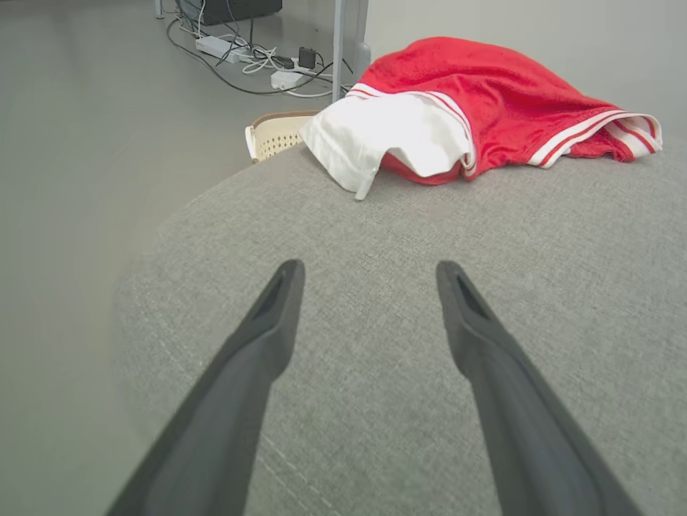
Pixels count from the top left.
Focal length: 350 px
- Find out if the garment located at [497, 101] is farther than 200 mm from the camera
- yes
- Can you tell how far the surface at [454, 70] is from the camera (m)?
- About 0.279 m.
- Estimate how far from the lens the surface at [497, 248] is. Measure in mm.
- 191 mm, roughly.
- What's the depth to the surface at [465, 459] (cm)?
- Around 12.9 cm.
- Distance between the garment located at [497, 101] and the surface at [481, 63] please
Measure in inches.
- Close to 1.6 in.
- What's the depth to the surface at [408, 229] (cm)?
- Somewhere near 20.5 cm.
